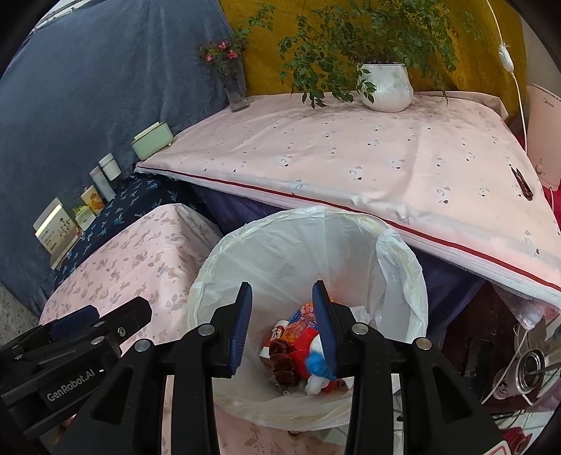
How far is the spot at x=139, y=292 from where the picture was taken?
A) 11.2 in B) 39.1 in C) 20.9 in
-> A
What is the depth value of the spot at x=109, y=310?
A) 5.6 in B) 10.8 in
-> B
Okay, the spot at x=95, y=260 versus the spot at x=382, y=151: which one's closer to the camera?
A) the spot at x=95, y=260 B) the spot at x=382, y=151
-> B
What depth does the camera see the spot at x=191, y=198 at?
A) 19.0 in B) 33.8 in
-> B
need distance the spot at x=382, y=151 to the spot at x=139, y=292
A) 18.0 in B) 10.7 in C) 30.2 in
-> A
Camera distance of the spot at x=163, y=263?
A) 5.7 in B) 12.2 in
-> B
